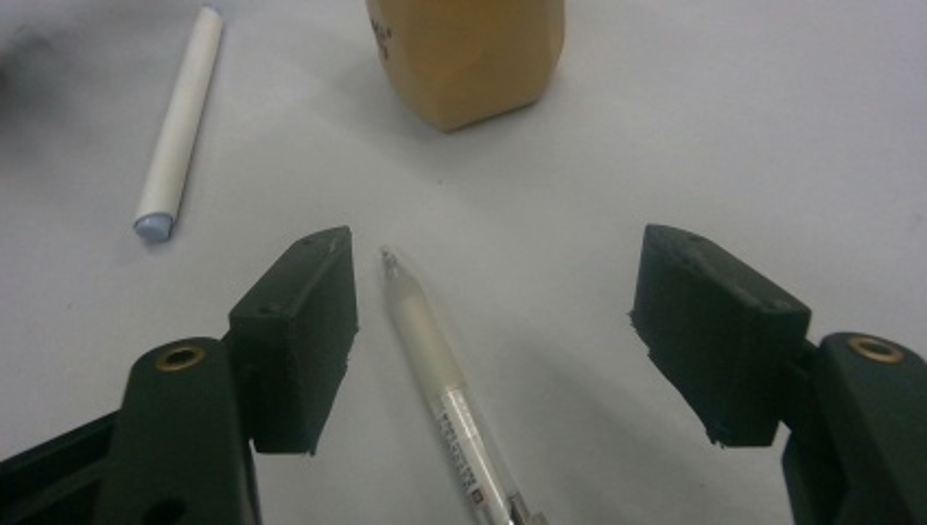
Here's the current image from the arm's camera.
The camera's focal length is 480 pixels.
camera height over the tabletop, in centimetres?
Approximately 13.2 cm.

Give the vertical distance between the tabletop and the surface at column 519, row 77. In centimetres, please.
Approximately 1.9 cm.

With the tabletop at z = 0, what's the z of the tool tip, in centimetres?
Approximately 3.3 cm.

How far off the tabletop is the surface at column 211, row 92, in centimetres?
Approximately 0.0 cm.

